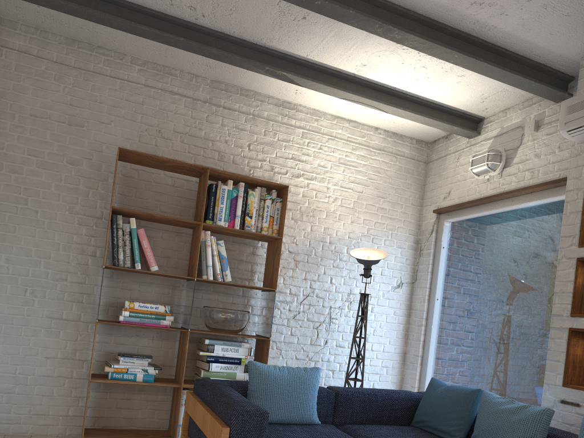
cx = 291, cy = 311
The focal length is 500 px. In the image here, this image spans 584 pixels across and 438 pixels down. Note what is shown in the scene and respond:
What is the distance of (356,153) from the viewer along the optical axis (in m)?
4.71

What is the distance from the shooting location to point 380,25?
2.95m

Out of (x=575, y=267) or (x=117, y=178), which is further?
(x=117, y=178)

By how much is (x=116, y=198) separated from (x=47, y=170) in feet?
1.70

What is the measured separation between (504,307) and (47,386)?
3.63m

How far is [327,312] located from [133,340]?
1.75 m

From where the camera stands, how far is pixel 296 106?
448 cm

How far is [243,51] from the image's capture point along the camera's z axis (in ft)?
11.8

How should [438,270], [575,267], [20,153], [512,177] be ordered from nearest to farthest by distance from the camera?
1. [575,267]
2. [20,153]
3. [512,177]
4. [438,270]

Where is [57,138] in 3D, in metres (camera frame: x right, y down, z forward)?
(-1.78, -1.31, 3.77)

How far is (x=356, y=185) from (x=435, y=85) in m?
1.14

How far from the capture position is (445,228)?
4.73 meters

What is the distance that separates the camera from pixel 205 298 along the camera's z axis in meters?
4.22

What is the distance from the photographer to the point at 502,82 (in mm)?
3699

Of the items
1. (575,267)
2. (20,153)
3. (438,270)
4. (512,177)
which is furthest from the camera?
(438,270)

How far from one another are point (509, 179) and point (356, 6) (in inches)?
73.6

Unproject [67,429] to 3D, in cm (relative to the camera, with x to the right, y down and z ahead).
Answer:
(-175, 92, 386)

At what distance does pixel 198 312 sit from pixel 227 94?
1.88 metres

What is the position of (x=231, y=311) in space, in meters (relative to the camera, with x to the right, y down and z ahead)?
(-0.47, 0.00, 3.91)

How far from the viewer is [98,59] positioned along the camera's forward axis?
152 inches

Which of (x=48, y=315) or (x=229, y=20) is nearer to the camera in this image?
(x=229, y=20)

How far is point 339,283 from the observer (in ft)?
15.4

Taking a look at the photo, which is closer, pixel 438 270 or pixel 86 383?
pixel 86 383
